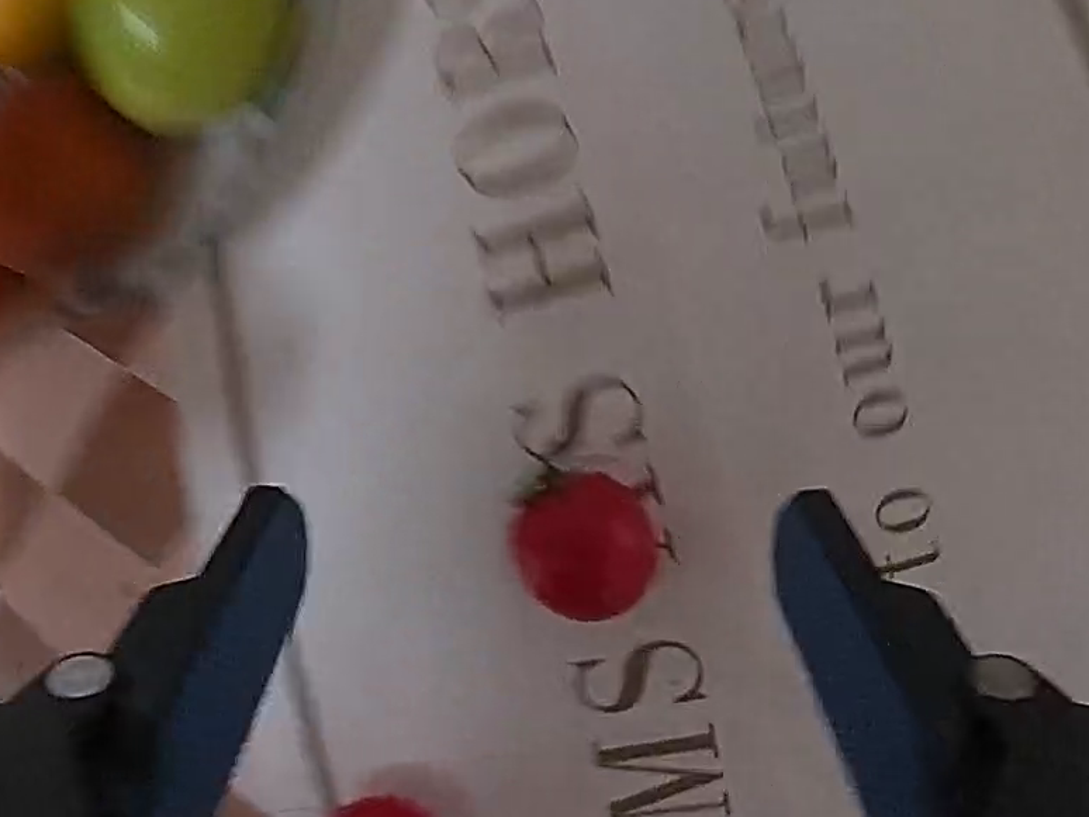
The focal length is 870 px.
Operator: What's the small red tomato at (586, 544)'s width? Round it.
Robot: Somewhere near 0.03 m.
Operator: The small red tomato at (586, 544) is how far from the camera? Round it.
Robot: 0.16 m, roughly.
